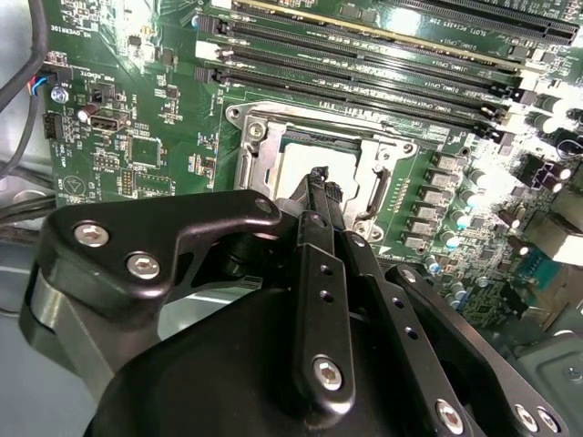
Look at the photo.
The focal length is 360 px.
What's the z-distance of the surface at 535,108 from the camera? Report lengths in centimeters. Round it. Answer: 19
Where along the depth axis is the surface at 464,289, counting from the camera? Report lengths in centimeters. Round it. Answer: 24
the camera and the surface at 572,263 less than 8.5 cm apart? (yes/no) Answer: no
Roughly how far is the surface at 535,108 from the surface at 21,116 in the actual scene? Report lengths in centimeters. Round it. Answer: 28
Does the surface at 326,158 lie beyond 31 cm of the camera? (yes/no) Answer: no
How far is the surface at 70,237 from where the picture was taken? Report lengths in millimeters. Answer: 70
